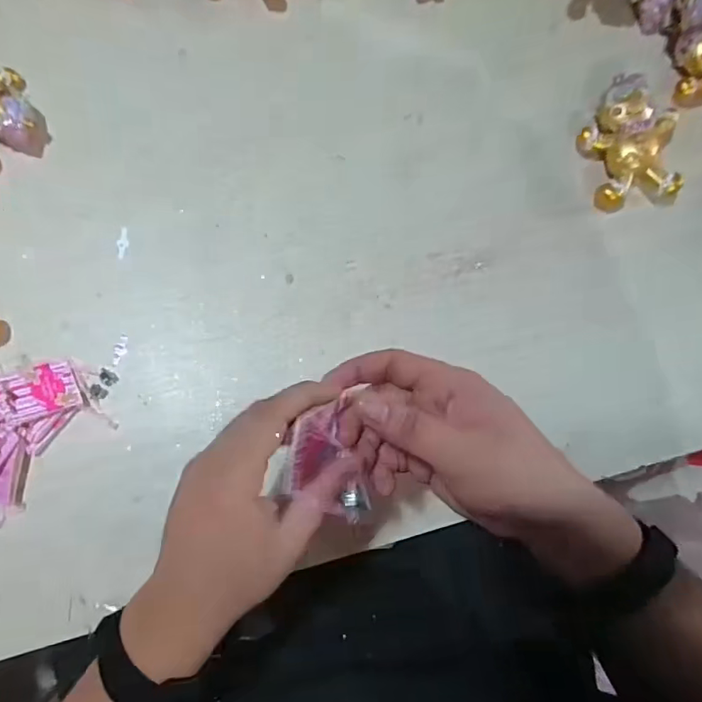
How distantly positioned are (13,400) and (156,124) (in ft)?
0.918

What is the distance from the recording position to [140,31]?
1.623 ft

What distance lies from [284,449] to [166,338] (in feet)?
0.792

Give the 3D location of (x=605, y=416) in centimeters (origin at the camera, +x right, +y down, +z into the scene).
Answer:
(23.4, 6.3, 47.9)

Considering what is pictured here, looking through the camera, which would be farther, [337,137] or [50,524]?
[337,137]

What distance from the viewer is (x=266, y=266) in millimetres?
472

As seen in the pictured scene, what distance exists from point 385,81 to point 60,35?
304 mm

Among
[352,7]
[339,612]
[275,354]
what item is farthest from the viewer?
[352,7]

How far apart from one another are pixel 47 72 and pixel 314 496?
0.477 meters

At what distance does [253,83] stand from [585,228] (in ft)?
1.105

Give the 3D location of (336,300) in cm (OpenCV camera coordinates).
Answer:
(-1.5, -4.4, 47.4)

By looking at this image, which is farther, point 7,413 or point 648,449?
point 648,449

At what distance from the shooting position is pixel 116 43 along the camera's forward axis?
49.2cm

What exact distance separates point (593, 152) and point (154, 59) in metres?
0.412

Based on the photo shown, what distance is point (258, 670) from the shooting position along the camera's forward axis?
353 mm

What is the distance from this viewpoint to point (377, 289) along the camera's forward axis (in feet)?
1.553

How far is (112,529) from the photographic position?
16.47 inches

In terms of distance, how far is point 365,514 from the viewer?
43.6 cm

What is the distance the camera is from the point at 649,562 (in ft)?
0.961

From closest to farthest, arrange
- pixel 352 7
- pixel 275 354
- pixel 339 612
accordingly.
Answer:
pixel 339 612 < pixel 275 354 < pixel 352 7

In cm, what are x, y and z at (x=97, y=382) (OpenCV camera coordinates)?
(-22.8, 3.0, 43.7)

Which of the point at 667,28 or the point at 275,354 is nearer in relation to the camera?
the point at 275,354

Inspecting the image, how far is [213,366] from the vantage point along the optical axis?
0.457 meters
